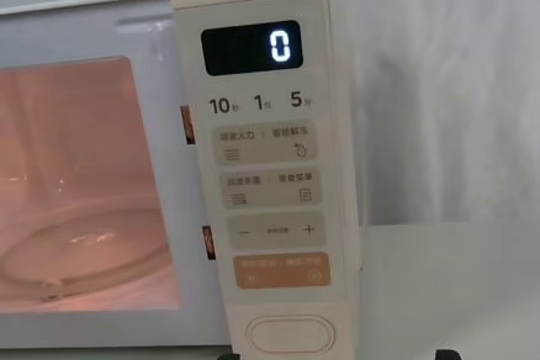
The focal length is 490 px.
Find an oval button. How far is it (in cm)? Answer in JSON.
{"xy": [289, 334], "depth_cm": 31.3}
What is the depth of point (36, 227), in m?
0.530
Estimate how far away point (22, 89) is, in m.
0.561
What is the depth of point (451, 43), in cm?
58.7
